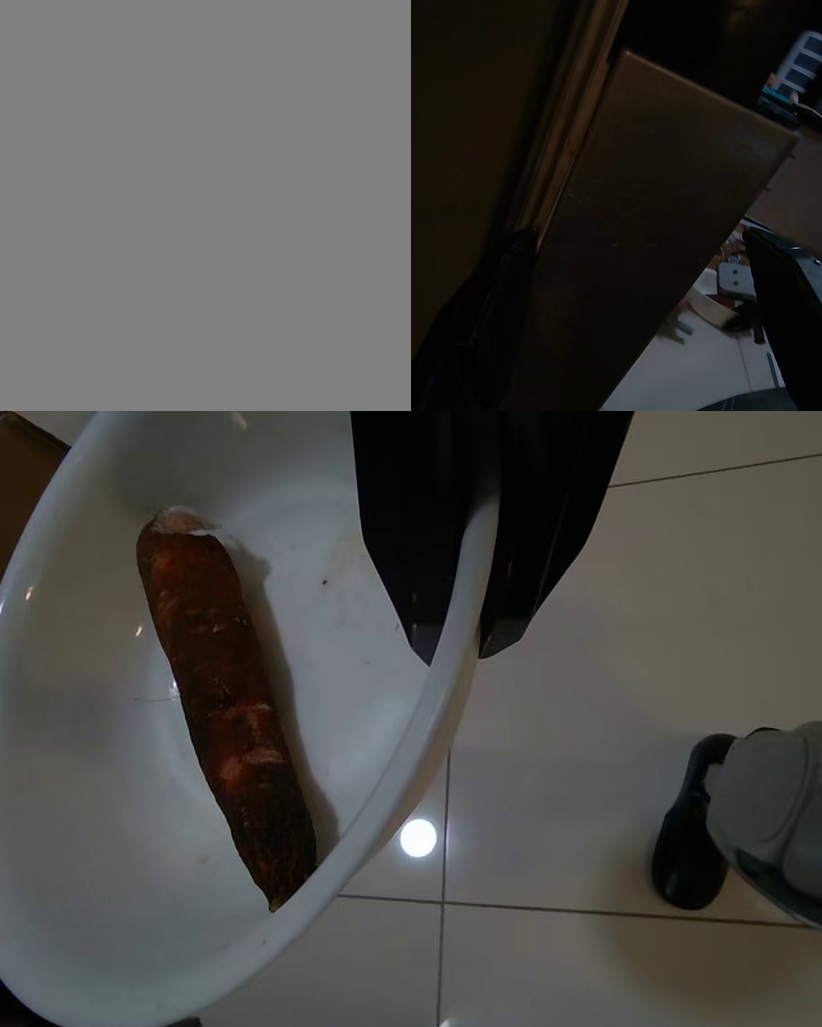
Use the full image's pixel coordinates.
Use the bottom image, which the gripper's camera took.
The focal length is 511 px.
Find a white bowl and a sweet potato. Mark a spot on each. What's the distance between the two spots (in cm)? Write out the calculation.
White bowl: at (77, 949), depth ≈ 12.0 cm
Sweet potato: at (231, 719), depth ≈ 12.2 cm
Offset across the image ≈ 6.5 cm
Depth offset = 12.2 - 12.0 = 0.2 cm
Total distance = √(offset across the image² + depth offset²) = √(6.5² + 0.2²) = 6.5 cm
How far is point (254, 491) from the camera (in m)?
0.15
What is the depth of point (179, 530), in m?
0.15
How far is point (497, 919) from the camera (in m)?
0.58
